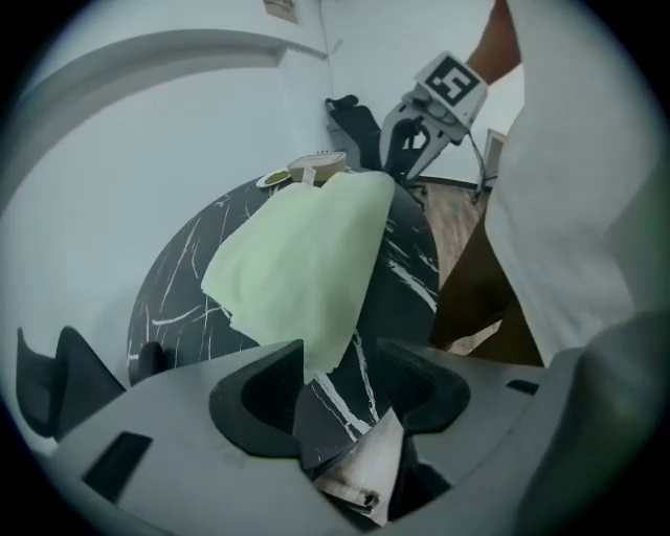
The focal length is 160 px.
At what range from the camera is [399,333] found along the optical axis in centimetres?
14.6

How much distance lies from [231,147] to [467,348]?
5.386 feet

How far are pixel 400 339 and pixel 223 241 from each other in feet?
1.280

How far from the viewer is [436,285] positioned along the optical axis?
0.170 metres

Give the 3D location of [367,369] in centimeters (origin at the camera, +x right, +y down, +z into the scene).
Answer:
(2.9, 9.6, 13.2)

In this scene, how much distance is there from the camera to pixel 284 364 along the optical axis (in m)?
0.069

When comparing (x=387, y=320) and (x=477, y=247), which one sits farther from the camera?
(x=477, y=247)

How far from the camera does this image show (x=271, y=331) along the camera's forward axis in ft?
0.543

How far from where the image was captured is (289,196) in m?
0.332

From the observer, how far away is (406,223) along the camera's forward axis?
0.240 m

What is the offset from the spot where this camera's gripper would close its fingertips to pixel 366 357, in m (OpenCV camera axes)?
(0.021, 0.034, 0.029)

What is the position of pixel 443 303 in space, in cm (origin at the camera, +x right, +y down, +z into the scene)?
(28.4, 9.8, 37.2)

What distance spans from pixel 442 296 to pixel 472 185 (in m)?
1.968

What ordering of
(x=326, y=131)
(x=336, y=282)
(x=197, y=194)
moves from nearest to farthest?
(x=336, y=282), (x=197, y=194), (x=326, y=131)

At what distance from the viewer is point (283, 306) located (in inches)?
7.08

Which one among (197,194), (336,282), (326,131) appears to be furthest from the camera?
(326,131)

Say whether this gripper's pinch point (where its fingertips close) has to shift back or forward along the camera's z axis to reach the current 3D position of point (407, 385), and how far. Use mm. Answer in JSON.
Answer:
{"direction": "back", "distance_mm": 46}

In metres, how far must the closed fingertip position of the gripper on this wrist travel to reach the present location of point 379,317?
0.063

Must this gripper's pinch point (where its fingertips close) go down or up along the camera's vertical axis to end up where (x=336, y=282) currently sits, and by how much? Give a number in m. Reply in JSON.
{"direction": "up", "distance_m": 0.036}

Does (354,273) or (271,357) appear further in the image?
(354,273)

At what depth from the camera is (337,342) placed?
148mm

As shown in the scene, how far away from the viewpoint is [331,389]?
125 millimetres

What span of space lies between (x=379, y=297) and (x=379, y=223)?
0.109 meters

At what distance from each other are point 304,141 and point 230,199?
3.190 feet

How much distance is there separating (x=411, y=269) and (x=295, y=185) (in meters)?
0.318

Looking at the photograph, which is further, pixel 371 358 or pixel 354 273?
pixel 354 273

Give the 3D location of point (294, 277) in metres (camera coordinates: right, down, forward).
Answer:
(-0.055, 0.014, 0.198)
